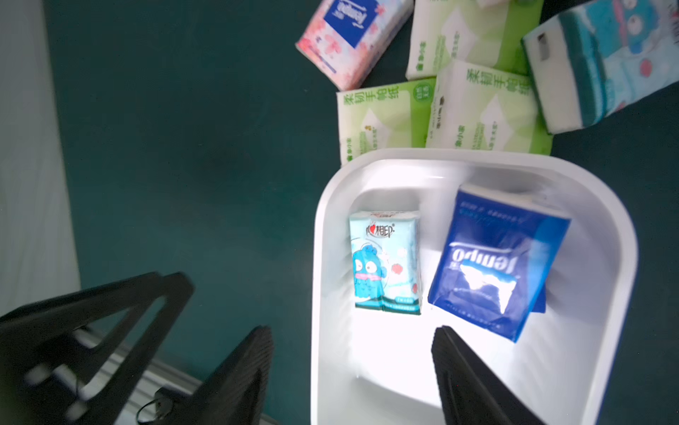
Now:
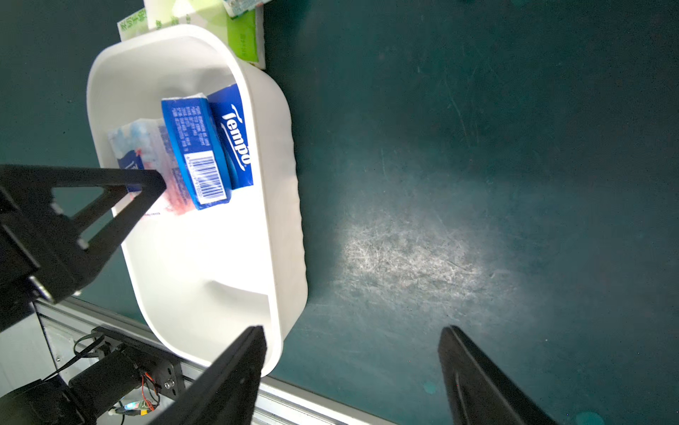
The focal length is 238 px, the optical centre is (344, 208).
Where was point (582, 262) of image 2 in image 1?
out of view
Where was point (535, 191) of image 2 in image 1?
out of view
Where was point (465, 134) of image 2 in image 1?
out of view
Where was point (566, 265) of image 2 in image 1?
out of view
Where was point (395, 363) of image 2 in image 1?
out of view
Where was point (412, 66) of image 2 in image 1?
out of view
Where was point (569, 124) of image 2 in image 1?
out of view
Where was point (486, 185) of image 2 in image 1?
out of view
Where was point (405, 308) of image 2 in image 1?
out of view
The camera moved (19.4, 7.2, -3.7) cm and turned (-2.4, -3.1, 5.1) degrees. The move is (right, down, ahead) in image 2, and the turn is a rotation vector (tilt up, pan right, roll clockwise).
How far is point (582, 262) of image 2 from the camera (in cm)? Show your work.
In image 1: out of view, so can't triangulate
Depth by eye ≈ 16.0 cm
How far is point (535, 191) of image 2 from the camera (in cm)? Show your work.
In image 1: out of view, so can't triangulate
Depth by eye ≈ 16.0 cm
